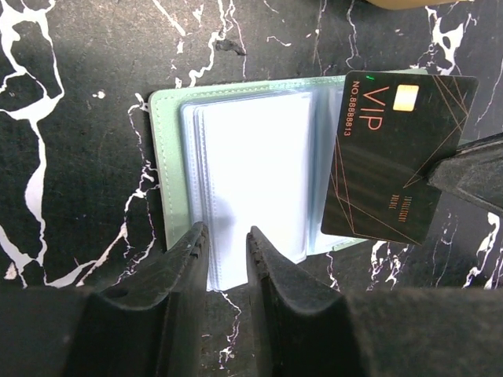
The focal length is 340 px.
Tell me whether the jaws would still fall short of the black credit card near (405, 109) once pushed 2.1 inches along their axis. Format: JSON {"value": false}
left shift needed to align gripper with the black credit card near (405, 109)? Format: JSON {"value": false}
